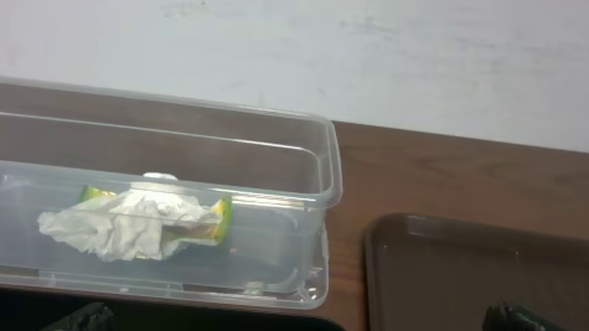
Estimate the camera's range to pixel (496, 154). Answer in inches. No need to be exact. Digits only.

23

How far does pixel (588, 31) lie from the point of view of this shot in inches? No need to be exact. Digits only.

22

Estimate the distance from the camera to pixel (65, 103). Answer in inches. No need to be exact. Digits only.

14

Compute the norm of the vector from pixel (548, 207) to pixel (175, 291). Answer in inches. No need to be exact. Digits only.

17

Determine whether pixel (319, 308) is positioned farther from the camera than pixel (548, 207).

No.

How far away from the viewer does pixel (226, 265) sit in inches? No need to be exact. Digits only.

12

